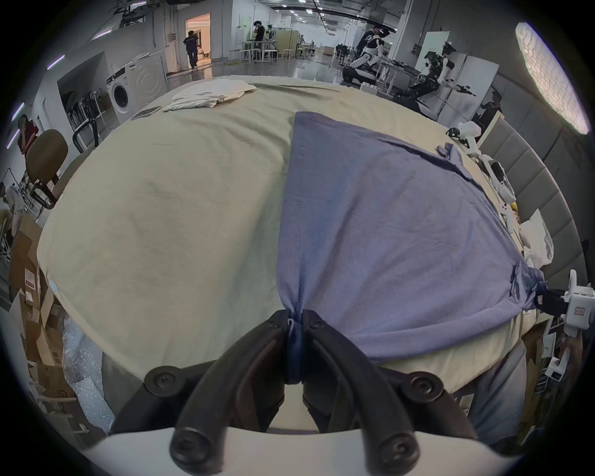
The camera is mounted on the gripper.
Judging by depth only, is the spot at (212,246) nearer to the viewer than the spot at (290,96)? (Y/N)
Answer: Y
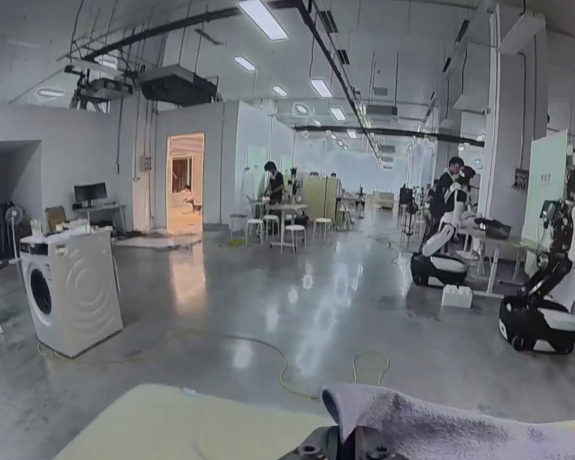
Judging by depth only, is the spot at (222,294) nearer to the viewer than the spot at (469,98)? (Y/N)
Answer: Y
